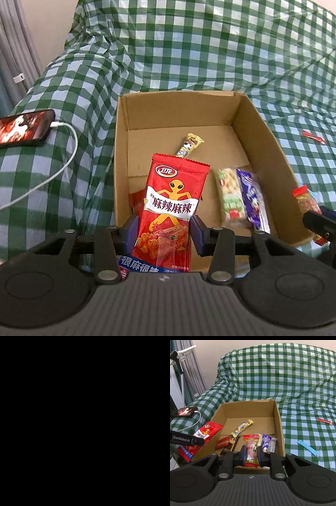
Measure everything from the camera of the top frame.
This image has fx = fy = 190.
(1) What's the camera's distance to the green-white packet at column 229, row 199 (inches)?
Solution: 12.8 inches
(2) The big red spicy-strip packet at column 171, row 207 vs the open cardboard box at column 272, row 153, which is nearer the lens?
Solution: The big red spicy-strip packet
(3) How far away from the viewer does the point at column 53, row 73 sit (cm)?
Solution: 38.1 centimeters
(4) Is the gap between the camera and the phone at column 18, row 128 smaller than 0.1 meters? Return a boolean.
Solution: False
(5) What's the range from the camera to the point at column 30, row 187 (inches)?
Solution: 9.1 inches
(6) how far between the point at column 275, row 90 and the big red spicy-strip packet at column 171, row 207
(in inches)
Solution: 24.9 inches
